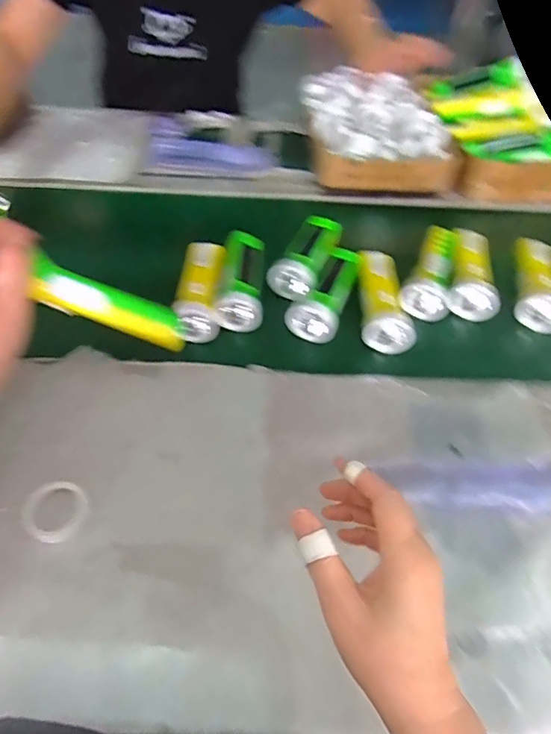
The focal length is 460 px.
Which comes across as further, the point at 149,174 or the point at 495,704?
the point at 149,174

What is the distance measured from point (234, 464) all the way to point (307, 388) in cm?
11.5

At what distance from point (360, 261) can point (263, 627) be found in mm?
449

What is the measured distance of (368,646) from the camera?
249 millimetres

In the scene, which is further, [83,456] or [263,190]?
[263,190]

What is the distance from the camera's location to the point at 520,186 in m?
0.69

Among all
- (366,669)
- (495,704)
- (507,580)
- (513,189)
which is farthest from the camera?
(513,189)

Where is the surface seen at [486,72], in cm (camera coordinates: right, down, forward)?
(35.7, -49.9, 77.9)

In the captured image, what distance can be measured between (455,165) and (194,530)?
611mm

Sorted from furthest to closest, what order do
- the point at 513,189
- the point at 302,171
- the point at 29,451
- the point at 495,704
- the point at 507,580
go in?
the point at 302,171
the point at 513,189
the point at 29,451
the point at 507,580
the point at 495,704

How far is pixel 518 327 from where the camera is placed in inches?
23.02

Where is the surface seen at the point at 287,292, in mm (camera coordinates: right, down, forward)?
(16, -99, 610)

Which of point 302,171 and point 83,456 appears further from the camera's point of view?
point 302,171

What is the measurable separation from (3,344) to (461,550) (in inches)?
16.96

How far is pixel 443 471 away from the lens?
0.45m

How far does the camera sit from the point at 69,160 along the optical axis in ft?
2.54

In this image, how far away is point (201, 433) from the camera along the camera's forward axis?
0.49 metres

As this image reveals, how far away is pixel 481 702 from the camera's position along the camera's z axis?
1.161ft

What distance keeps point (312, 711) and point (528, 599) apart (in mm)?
205

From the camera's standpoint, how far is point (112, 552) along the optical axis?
40.7cm

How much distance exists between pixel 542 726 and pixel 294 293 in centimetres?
48.7

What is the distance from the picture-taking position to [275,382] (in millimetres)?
522

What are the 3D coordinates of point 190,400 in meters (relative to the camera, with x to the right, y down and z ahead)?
(-0.095, 0.038, 0.511)
